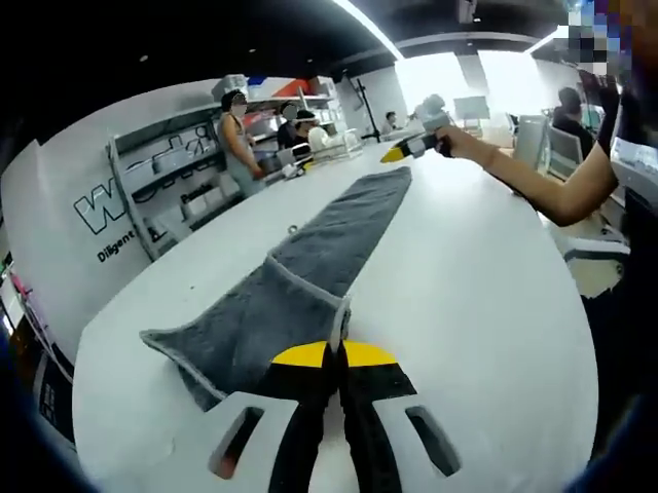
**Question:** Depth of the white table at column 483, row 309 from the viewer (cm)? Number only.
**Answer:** 15.7

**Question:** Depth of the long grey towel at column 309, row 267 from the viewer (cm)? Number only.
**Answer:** 29.6

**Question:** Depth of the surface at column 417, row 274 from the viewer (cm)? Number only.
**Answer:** 22.9

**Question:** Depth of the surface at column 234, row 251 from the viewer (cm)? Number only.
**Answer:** 47.1

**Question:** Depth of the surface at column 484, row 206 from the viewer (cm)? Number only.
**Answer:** 30.8

